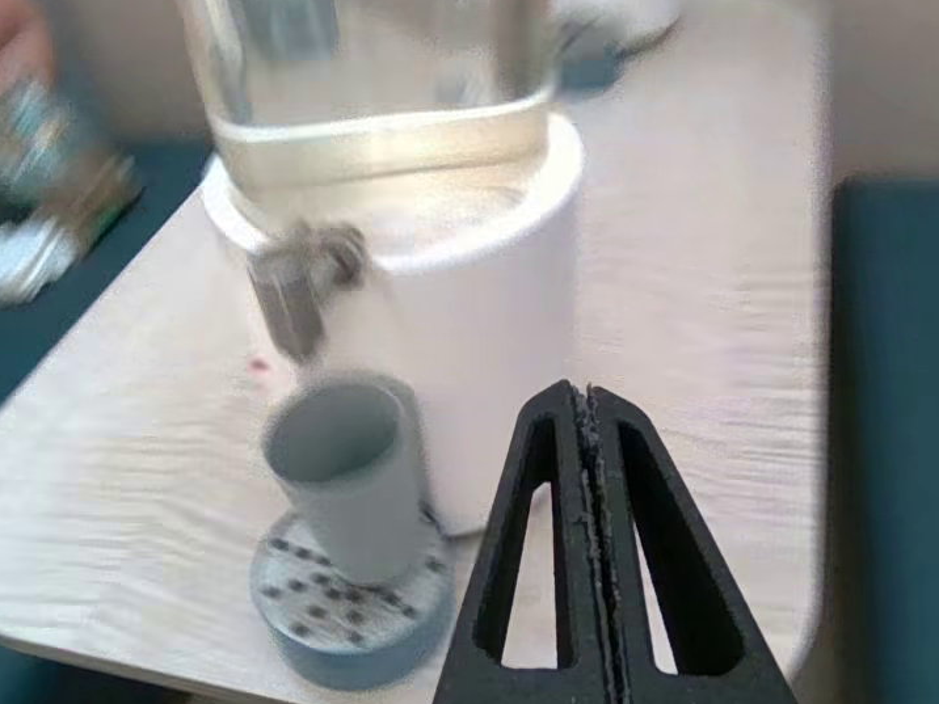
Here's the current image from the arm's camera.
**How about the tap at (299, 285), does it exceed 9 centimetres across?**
no

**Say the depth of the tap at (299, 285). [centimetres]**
approximately 38.4 centimetres

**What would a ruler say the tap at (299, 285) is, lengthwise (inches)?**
approximately 2.2 inches

